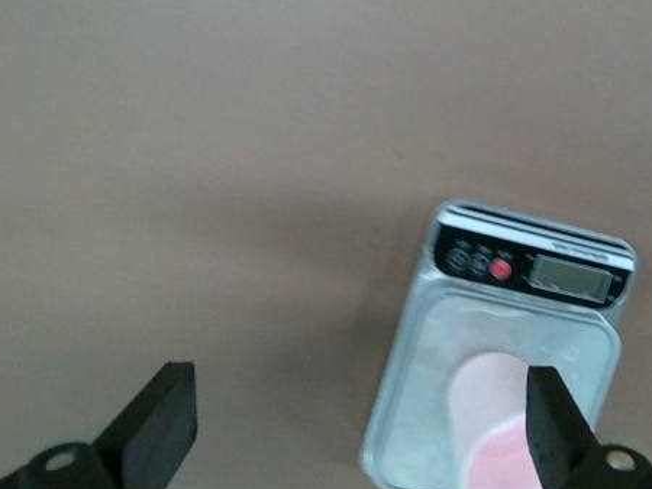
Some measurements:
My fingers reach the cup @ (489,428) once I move fifty-six millimetres to the right, eighty-one millimetres down and one hundred eleven millimetres forward.
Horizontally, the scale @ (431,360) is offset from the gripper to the right.
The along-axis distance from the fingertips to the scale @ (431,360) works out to one hundred eighty-seven millimetres.
